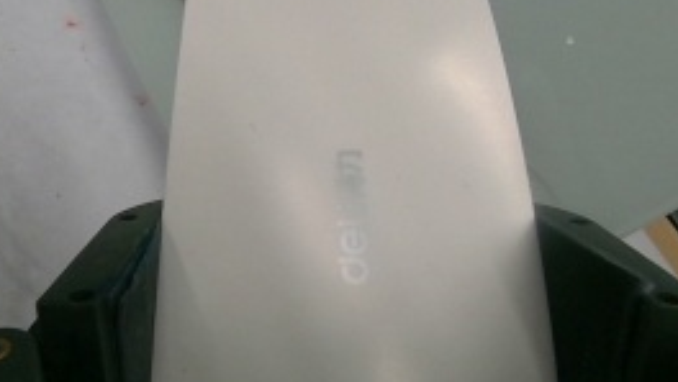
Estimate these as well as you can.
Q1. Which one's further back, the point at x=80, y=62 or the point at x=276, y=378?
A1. The point at x=80, y=62.

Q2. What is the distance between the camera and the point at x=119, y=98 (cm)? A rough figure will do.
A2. ~22 cm.

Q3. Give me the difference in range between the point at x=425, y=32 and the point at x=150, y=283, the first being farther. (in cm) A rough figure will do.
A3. ~3 cm.

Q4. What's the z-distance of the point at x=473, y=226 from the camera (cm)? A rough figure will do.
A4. ~9 cm.

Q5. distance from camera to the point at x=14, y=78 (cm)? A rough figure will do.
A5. ~20 cm.

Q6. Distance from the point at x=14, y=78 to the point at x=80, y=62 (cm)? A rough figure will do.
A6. ~3 cm.

